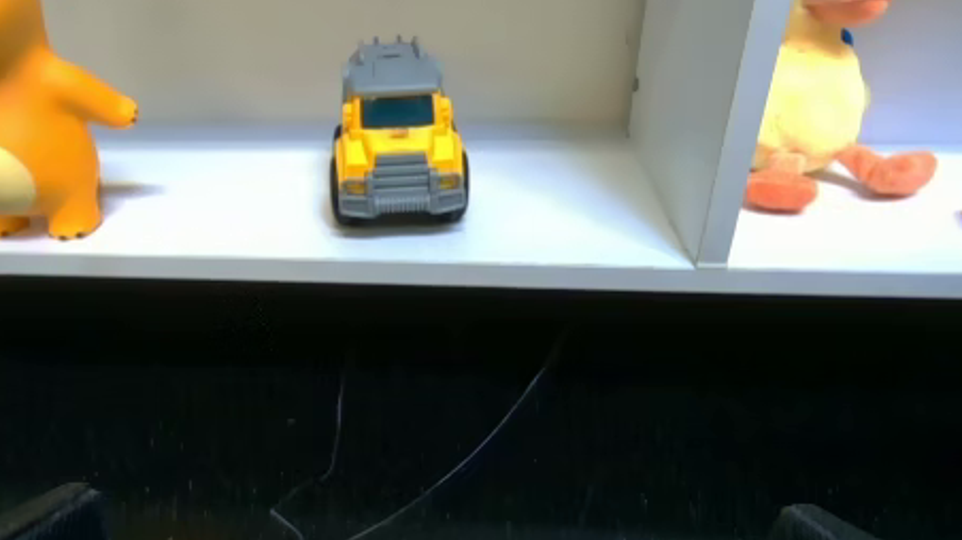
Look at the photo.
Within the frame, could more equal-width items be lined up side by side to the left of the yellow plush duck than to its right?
yes
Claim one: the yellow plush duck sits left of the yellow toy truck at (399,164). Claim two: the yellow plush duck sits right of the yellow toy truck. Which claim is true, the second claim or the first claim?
the second claim
